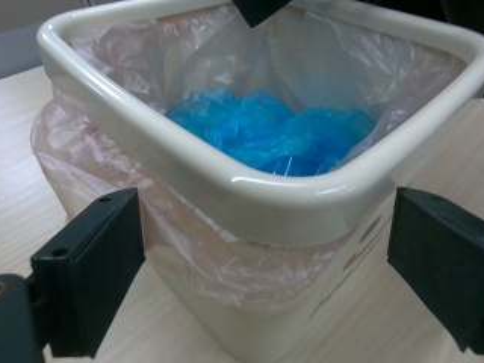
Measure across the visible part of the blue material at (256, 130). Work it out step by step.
Actual span ≈ 11.3 cm
Edges: (166, 114), (351, 148)
Apparent span = √((351 - 166)² + (148 - 114)²) = 188 px
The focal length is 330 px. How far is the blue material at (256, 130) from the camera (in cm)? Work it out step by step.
Distance = focal length × actual span / apparent span = 330 × 11.3 / 188 = 19.8 cm
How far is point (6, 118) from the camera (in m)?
0.37
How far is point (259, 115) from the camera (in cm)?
20.7
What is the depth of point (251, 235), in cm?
8.9
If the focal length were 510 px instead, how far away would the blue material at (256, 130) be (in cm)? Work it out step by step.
Distance = focal length × actual span / apparent span = 510 × 11.3 / 188 = 30.7 cm
